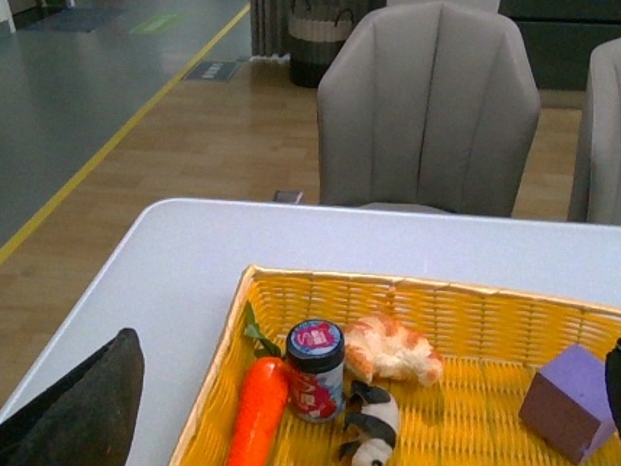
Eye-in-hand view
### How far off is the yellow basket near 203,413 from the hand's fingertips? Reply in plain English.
The fingertips are 14.0 inches from the yellow basket near 203,413.

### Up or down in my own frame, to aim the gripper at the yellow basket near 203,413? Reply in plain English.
For pointing at the yellow basket near 203,413, the required vertical shift in the gripper's own frame is down.

